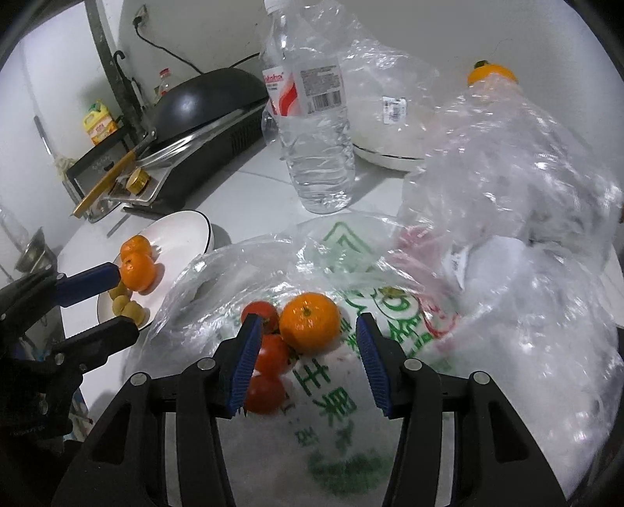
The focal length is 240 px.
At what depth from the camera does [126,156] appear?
354 millimetres

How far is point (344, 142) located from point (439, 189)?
10.3cm

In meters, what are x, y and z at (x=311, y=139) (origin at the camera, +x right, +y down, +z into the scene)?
(0.002, -0.101, 0.191)

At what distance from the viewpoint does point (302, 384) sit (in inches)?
5.65

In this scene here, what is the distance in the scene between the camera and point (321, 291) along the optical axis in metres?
0.183

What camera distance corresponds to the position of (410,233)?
0.471 ft

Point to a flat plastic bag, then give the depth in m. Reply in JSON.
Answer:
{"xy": [339, 394], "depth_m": 0.134}

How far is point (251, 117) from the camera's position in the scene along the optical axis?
393 mm

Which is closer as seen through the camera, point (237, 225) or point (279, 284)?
point (279, 284)

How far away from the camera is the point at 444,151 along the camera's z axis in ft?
0.401

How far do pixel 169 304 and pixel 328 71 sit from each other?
0.717 feet

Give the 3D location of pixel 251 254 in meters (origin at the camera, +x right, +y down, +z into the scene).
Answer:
(-0.042, -0.001, 0.175)

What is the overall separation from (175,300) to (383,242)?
0.156 metres

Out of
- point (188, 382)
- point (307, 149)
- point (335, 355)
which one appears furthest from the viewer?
point (307, 149)

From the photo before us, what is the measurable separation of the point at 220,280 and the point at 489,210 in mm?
185

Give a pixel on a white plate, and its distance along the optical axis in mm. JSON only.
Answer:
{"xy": [187, 230], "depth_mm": 269}

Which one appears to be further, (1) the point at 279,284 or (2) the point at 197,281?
(1) the point at 279,284

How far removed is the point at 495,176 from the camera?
10.0cm

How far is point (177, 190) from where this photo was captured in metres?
0.323
